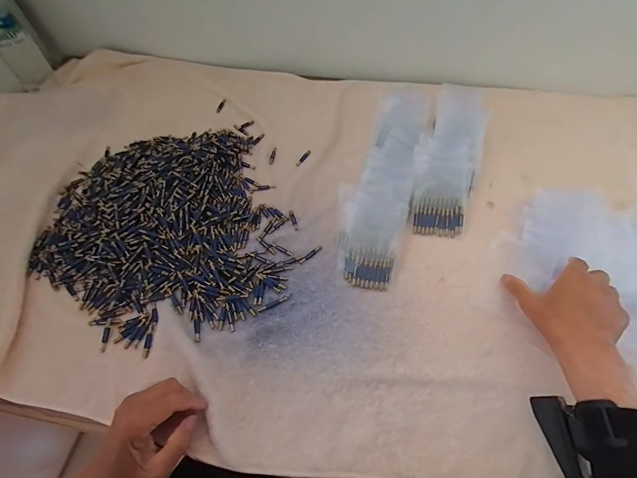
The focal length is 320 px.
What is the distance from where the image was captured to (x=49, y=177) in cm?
73.1

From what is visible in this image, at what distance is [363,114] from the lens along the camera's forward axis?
2.025 ft

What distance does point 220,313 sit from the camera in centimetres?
41.7

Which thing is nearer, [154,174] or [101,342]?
[101,342]

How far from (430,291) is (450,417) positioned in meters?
0.147

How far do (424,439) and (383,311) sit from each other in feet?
0.468

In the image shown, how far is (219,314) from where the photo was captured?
41.6 cm

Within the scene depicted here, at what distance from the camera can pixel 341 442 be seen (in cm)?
34.1

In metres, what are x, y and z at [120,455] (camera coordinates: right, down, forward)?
(-0.181, 0.199, 0.296)

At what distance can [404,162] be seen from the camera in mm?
495

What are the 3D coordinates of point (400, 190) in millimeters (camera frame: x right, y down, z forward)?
(118, -70, 463)

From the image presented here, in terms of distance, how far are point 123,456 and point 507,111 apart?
75.8cm

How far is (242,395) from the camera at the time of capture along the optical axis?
0.368 m

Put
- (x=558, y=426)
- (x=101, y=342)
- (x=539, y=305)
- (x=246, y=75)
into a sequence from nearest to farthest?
(x=558, y=426) < (x=539, y=305) < (x=101, y=342) < (x=246, y=75)

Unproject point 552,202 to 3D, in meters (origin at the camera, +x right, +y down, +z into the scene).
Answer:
(0.337, -0.053, 0.466)

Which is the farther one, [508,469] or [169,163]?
[169,163]

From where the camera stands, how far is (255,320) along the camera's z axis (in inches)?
16.16

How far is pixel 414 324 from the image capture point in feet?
1.333

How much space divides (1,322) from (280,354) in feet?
1.176

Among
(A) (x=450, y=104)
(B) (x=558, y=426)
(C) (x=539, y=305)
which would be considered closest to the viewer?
(B) (x=558, y=426)

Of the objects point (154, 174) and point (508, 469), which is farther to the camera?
point (154, 174)

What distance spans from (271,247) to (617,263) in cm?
45.7

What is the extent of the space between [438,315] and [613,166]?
0.427m
